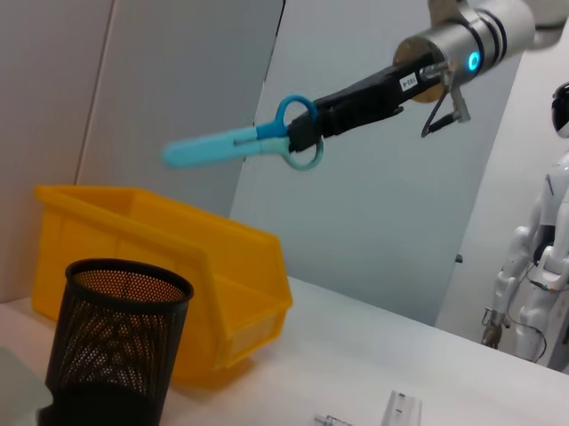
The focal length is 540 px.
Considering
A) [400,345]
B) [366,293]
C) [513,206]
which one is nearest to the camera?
[400,345]

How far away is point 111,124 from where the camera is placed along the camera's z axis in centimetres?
58.2

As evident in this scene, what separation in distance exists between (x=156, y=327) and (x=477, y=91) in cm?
72.7

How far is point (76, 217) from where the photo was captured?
474 mm

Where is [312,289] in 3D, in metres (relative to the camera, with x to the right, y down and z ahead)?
(0.053, 0.117, 0.841)

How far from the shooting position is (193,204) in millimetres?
809

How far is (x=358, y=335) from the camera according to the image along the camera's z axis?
27.16 inches

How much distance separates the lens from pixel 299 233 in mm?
939

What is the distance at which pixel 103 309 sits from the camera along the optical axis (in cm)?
32.2

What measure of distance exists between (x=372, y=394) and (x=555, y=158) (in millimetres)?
2315

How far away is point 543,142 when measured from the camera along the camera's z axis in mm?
2497

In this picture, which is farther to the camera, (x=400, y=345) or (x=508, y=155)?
(x=508, y=155)

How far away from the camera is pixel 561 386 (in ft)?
2.298

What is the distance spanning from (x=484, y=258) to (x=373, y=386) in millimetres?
2214

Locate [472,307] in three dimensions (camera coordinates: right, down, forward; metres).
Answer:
(0.926, 0.445, 2.606)

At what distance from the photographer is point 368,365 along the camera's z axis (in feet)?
1.974

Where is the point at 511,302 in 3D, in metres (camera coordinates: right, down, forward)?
(0.947, 0.357, 2.222)

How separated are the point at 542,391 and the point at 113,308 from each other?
564 mm

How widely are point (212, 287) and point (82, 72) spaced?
0.255 metres

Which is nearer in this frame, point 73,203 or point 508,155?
point 73,203

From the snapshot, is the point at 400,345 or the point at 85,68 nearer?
the point at 85,68

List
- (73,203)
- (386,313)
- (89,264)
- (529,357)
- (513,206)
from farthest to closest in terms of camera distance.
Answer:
(513,206) → (529,357) → (386,313) → (73,203) → (89,264)

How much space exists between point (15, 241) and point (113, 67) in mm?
197
